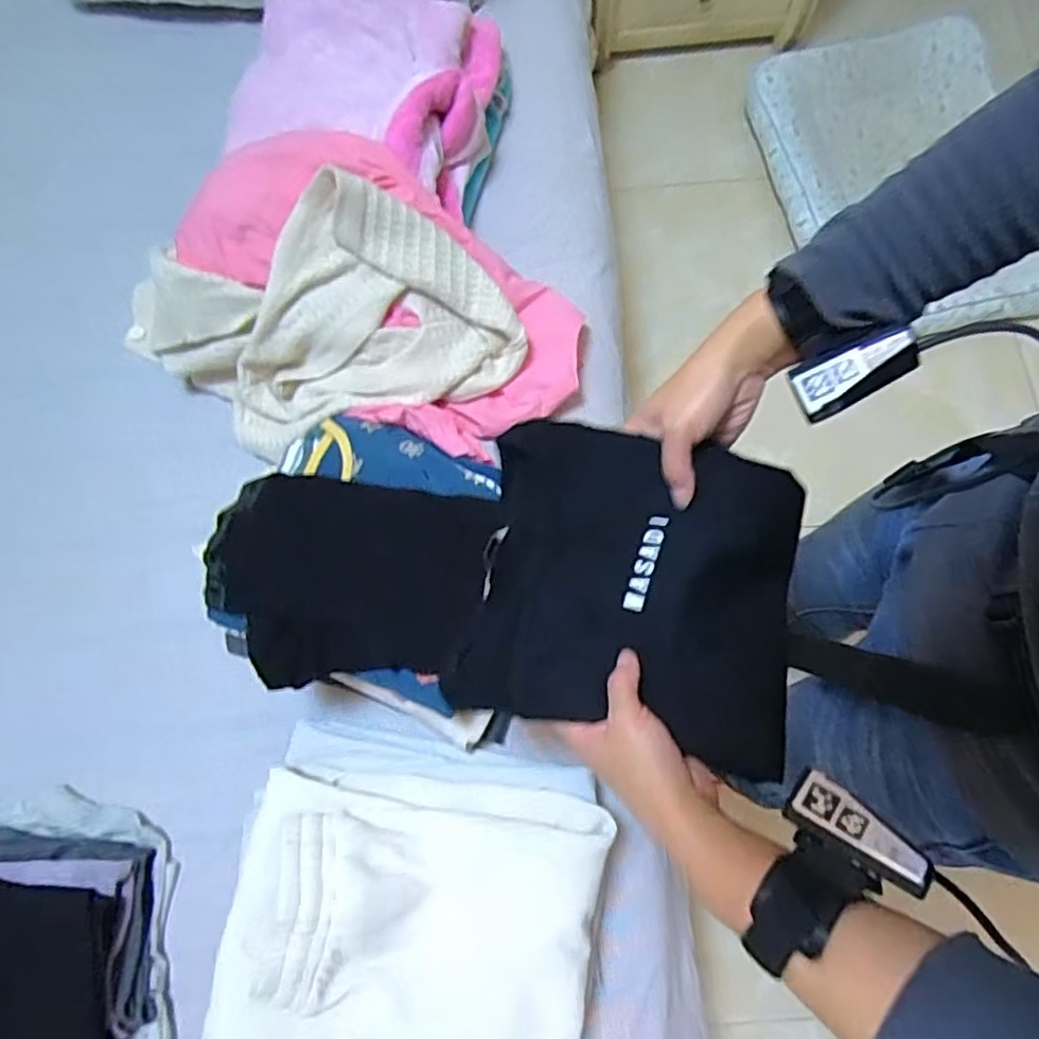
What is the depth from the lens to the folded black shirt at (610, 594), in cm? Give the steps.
Edges: (441, 676), (784, 758)
True span across the view ≈ 25.1 cm
Span in pixels = √((784 − 441)² + (758 − 676)²) = 353 px
Focal length ≈ 680 px
Depth = focal length × true span / span in pixels = 680 × 25.1 / 353 = 48.4 cm
